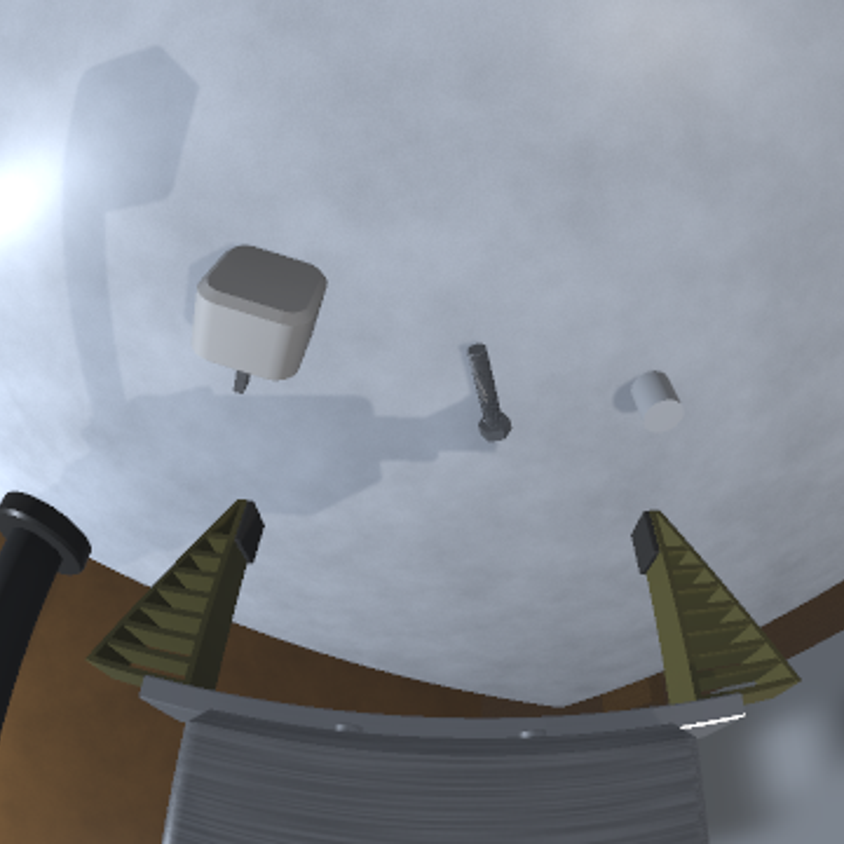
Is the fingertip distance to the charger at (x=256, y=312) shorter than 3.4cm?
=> No
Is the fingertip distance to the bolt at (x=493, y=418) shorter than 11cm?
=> Yes
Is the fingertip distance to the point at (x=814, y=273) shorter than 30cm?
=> Yes
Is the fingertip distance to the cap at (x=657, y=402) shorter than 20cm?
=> Yes
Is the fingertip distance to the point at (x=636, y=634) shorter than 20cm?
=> No
